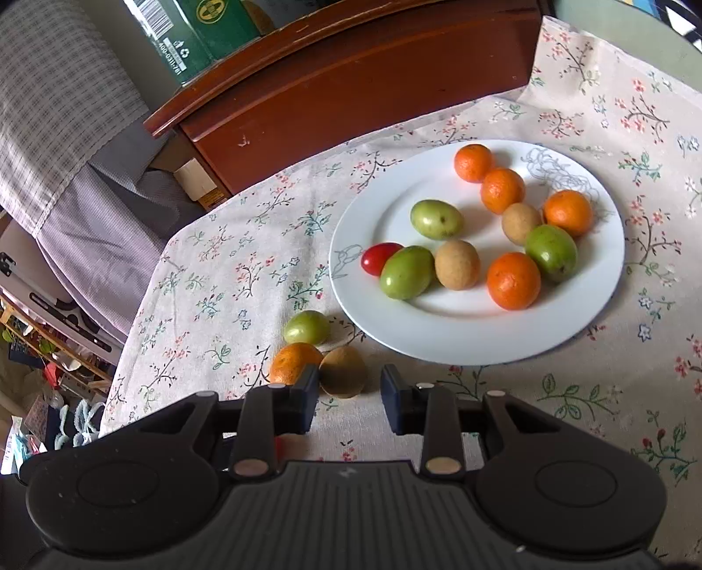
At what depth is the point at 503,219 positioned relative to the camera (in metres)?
0.18

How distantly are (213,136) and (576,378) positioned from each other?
1.351 feet

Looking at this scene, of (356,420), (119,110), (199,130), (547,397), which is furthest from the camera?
(119,110)

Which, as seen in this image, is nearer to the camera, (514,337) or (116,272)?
(514,337)

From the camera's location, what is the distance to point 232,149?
0.35 m

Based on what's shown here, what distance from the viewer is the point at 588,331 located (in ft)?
0.45

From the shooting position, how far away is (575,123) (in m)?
0.23

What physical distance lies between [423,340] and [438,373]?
1.9 centimetres

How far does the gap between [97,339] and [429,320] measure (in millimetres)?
887

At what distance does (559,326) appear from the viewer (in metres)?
0.14

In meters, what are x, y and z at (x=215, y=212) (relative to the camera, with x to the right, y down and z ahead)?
(-0.180, -0.113, 0.413)

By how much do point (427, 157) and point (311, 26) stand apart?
171mm

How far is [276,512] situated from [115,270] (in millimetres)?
666

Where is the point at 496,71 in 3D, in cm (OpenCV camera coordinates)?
(16.1, -24.1, 26.4)

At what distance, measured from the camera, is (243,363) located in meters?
0.23

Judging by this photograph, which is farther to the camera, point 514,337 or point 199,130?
point 199,130

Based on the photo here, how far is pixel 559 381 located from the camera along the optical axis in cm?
13.3

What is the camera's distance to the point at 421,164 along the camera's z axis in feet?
0.87

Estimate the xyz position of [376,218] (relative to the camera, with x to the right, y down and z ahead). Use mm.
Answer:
(23, -61, 251)

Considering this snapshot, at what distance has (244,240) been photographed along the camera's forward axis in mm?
342

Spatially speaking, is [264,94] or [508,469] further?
[264,94]

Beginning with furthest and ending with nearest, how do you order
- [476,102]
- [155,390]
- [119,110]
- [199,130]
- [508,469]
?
[119,110], [199,130], [476,102], [155,390], [508,469]

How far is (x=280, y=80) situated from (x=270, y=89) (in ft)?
0.05
